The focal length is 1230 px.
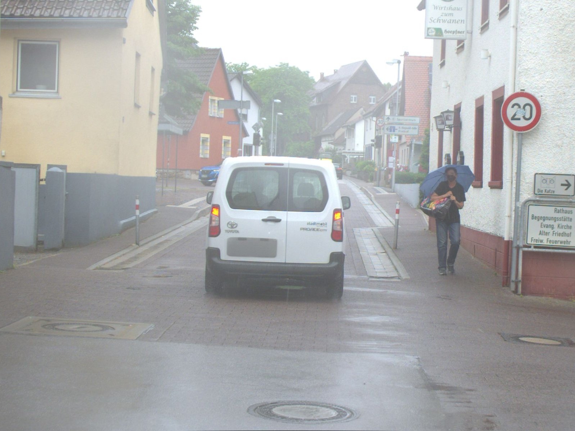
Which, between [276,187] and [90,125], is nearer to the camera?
[276,187]

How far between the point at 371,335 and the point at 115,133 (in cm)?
1439

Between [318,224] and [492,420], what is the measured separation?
25.0 ft

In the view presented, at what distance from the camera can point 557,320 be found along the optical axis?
7.51 meters

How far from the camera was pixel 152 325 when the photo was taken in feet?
42.1

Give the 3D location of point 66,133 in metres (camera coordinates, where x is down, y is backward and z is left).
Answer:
(-1.72, -25.99, 4.66)

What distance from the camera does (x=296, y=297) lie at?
15.9 meters

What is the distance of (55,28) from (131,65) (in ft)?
5.64

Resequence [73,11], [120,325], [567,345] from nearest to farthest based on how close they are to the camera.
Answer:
[567,345] → [120,325] → [73,11]

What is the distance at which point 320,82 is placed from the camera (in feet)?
49.5

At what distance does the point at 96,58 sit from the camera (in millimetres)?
25882

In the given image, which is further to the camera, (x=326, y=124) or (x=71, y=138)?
(x=71, y=138)

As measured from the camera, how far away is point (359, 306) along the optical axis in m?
15.3

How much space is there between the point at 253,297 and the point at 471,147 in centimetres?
1067

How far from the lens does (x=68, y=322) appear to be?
40.4ft

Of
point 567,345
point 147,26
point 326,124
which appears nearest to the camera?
point 567,345

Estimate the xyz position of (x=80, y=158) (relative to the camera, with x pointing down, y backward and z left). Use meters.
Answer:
(-1.20, -26.01, 4.37)

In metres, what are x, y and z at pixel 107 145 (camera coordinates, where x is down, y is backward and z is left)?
(-1.47, -26.03, 3.80)

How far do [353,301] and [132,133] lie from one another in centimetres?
1176

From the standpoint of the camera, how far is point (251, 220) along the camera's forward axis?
15.0 metres

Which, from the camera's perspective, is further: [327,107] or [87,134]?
[87,134]

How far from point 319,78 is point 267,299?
2824mm

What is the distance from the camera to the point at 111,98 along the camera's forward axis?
85.3 feet
